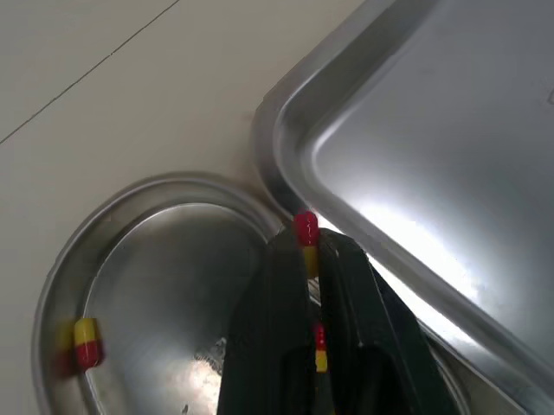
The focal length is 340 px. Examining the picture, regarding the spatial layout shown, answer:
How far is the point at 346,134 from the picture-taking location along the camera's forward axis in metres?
0.18

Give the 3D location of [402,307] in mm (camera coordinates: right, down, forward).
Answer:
(23, 19, 66)

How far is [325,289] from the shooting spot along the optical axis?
8.2 cm

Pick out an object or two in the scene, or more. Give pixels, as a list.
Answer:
- red-yellow capsule [305,235]

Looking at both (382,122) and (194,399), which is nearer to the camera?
(194,399)

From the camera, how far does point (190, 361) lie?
0.15 metres

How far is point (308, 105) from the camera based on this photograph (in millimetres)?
166

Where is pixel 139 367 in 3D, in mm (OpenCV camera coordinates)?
(-65, 72, 151)

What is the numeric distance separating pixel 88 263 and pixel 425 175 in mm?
168

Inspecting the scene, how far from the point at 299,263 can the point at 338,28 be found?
0.462 feet

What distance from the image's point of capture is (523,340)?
13.9 centimetres

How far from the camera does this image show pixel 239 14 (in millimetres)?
225

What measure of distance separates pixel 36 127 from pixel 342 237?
212 millimetres

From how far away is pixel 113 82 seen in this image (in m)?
0.21

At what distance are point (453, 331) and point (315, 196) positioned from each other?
0.08 meters

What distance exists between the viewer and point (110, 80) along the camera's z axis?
0.700ft
